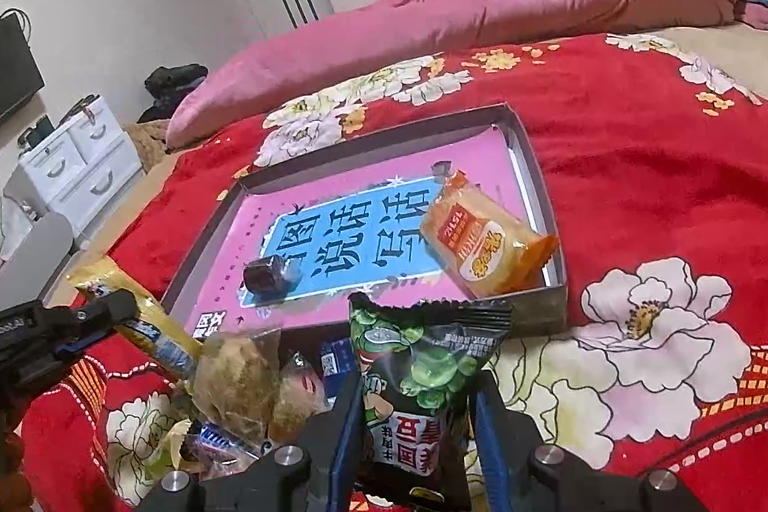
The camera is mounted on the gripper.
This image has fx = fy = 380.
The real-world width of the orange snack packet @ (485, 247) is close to 4.8 cm.
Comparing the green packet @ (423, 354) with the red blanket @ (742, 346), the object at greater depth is the red blanket.
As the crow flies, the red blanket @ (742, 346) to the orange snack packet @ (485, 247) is 14.9 cm.
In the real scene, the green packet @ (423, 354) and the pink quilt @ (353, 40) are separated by 71.4 cm, point to point.
